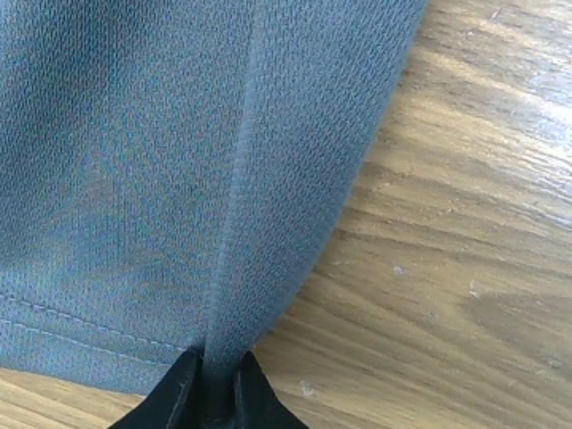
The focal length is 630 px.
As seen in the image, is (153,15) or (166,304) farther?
(166,304)

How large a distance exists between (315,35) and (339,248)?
0.043 metres

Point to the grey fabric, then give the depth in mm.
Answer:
[48,107], 112 mm

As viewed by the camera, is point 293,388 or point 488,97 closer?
point 488,97

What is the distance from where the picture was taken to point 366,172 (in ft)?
0.379

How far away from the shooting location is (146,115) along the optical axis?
113 millimetres

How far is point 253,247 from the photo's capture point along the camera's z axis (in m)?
0.120

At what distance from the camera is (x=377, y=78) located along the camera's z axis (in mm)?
102

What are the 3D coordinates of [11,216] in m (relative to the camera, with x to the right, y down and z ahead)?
(-0.057, 0.000, 0.127)

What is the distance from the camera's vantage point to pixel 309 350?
0.465ft

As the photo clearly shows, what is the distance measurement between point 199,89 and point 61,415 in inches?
4.58

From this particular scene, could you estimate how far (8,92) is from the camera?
10.9cm

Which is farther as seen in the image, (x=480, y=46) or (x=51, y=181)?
(x=51, y=181)

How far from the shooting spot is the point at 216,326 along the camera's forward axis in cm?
13.2

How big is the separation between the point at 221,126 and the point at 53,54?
0.031 metres

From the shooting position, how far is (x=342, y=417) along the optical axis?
0.151 m

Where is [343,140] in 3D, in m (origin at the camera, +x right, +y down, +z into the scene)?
(0.010, -0.012, 0.108)

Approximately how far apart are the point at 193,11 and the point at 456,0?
40 mm
